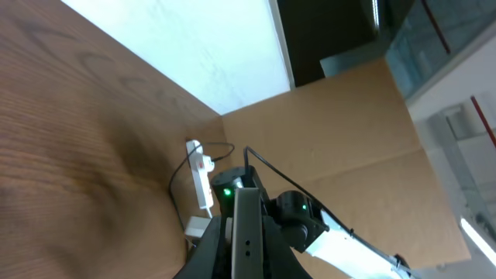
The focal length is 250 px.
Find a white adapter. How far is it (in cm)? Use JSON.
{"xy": [202, 165], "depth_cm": 75.6}
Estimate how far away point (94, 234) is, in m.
0.383
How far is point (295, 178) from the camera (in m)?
1.076
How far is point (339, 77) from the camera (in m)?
1.107
